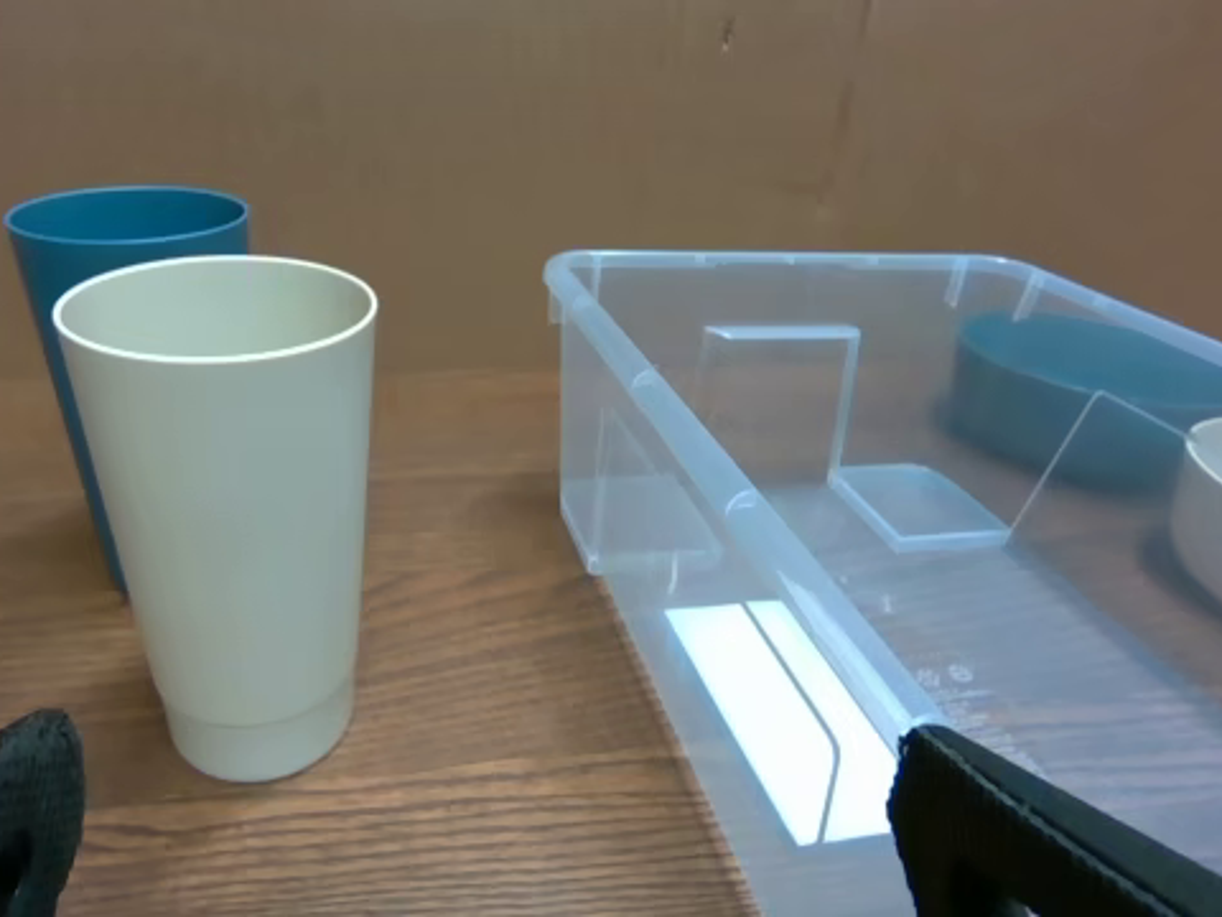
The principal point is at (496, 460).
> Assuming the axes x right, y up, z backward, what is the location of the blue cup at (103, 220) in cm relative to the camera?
[-16.2, 10.0, -34.1]
